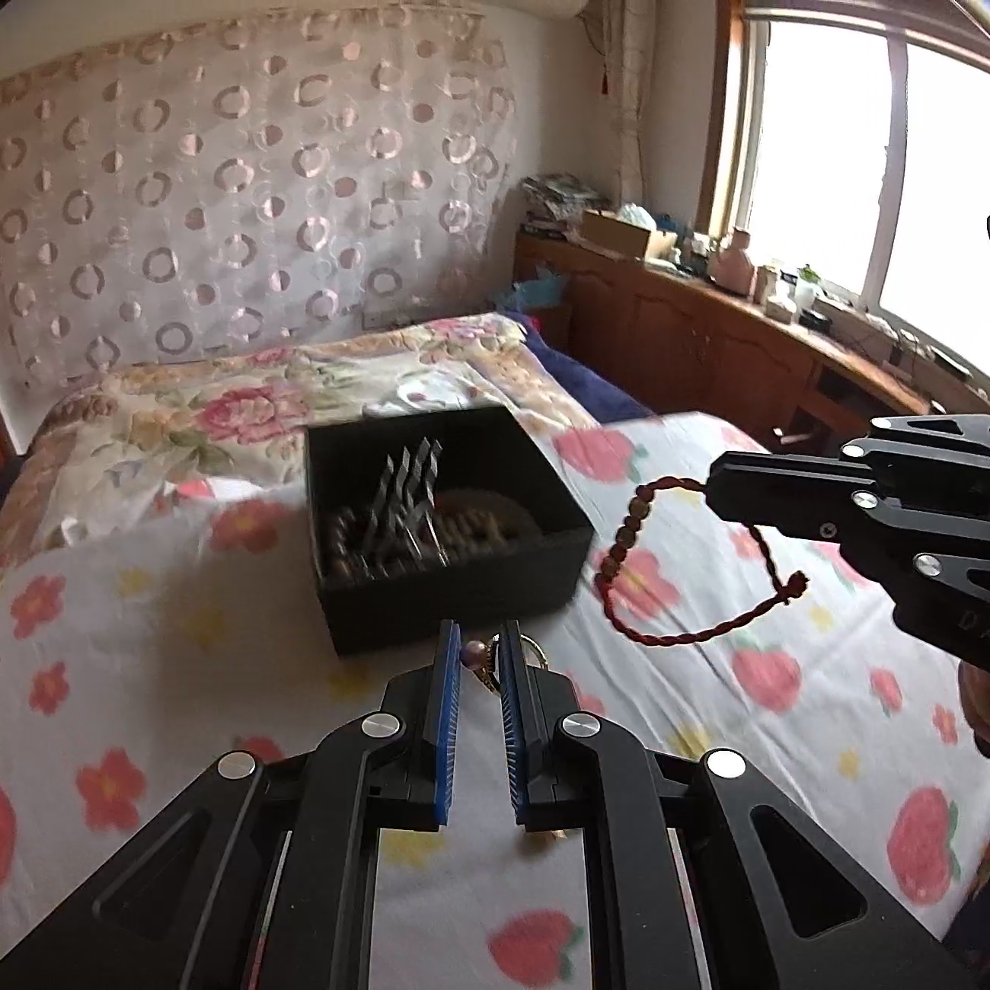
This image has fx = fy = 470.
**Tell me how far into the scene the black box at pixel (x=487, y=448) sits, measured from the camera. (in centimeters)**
29.9 centimeters

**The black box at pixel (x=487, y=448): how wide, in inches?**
5.4 inches

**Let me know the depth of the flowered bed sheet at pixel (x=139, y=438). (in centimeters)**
78.3 centimeters

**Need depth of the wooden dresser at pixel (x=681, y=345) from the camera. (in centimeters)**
139.2 centimeters

